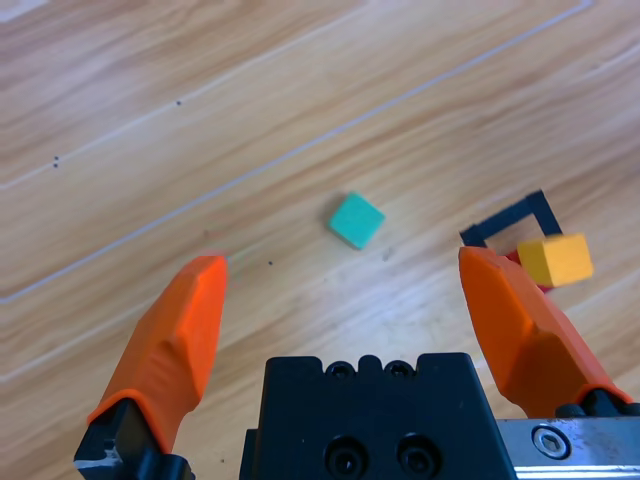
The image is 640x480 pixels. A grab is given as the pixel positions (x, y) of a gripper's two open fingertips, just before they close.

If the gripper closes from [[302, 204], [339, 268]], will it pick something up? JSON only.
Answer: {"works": false, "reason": "slips"}

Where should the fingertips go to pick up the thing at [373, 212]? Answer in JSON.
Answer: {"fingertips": [[327, 203], [376, 241]]}

